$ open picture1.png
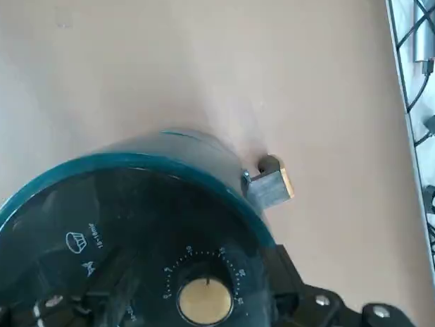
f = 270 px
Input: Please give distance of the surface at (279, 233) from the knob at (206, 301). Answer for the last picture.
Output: 31.2 centimetres
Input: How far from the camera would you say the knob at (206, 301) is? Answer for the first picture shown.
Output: 15.9 centimetres
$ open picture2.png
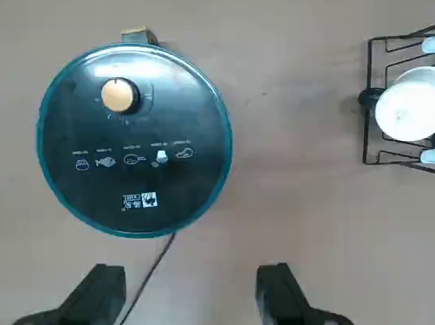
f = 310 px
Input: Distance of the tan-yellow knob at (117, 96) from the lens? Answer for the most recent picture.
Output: 30.0 centimetres
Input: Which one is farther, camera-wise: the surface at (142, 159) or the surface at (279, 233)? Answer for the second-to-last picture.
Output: the surface at (279, 233)
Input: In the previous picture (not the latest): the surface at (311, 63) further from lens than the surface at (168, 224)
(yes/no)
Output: yes
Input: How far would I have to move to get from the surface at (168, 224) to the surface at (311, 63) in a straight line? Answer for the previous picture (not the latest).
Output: 34.9 centimetres
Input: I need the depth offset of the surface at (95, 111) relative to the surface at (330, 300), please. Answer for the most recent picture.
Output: -32.8 centimetres
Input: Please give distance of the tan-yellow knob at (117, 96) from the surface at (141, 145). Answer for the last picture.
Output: 5.6 centimetres
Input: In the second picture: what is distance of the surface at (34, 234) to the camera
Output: 62.0 centimetres
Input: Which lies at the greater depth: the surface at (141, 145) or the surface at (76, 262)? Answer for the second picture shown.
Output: the surface at (76, 262)
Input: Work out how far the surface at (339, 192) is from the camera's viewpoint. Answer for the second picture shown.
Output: 60.8 centimetres
